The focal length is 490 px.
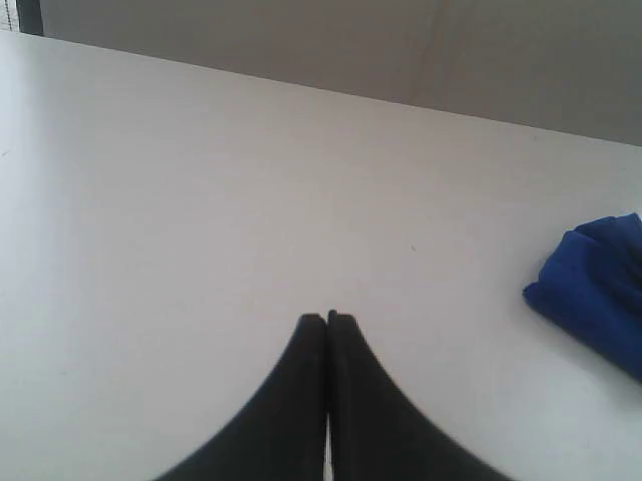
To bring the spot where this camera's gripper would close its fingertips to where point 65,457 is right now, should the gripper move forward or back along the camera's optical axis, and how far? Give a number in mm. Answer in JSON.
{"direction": "forward", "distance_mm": 116}

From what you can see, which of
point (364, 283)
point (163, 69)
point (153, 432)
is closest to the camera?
point (153, 432)

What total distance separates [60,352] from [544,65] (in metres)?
0.754

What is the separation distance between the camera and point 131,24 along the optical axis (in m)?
0.709

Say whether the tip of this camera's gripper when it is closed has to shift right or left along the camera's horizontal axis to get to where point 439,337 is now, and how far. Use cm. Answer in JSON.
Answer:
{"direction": "right", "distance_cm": 8.4}

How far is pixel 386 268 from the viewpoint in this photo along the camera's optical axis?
1.336 feet

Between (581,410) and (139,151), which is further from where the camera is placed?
(139,151)

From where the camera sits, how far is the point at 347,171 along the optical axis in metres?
0.534

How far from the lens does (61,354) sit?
28.1 cm

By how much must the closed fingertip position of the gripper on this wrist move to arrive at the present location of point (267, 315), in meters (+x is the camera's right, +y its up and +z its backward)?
(-0.037, -0.034, -0.217)

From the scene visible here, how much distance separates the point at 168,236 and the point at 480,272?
263mm

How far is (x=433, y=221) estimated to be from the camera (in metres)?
0.481

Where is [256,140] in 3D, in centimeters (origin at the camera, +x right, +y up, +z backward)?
(-7.1, 8.7, -55.2)

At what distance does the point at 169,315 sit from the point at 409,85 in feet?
1.907

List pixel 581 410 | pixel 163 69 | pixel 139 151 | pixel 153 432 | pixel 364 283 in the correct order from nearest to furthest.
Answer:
pixel 153 432 < pixel 581 410 < pixel 364 283 < pixel 139 151 < pixel 163 69

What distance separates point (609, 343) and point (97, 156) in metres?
0.455

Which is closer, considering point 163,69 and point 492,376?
point 492,376

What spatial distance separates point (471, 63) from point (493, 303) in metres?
0.482

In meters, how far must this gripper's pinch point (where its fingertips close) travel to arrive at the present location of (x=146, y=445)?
0.175

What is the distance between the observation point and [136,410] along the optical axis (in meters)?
0.262

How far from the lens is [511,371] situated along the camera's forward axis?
13.34 inches

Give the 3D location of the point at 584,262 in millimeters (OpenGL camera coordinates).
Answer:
(227, -37, -428)

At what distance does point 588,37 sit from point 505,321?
56.0cm

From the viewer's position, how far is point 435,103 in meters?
0.796

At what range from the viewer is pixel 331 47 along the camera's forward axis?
0.736 metres

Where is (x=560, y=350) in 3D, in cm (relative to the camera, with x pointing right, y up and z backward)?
(17.7, -9.7, -36.7)

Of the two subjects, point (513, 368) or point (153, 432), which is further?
point (513, 368)
